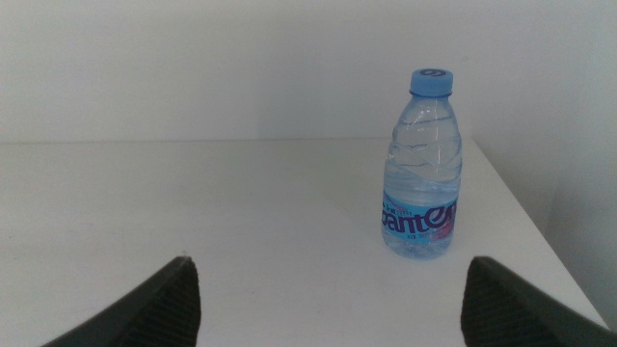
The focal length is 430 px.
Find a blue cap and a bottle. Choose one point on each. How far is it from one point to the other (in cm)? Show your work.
Blue cap: pixel (431, 80), depth ≈ 33.7 cm
Bottle: pixel (425, 160), depth ≈ 36.1 cm
Offset across the image ≈ 6.1 cm
Depth offset = 36.1 - 33.7 = 2.4 cm
Straight-line distance = √(offset across the image² + depth offset²) = √(6.1² + 2.4²) = 6.6 cm
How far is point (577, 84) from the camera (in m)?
0.597
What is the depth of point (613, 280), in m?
0.523
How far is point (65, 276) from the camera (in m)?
0.390
